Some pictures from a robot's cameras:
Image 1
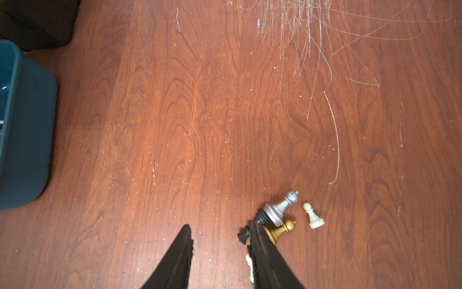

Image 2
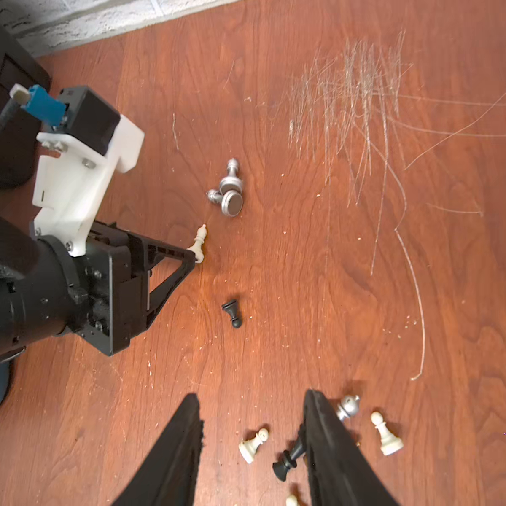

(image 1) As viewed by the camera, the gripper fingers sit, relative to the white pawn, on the left.
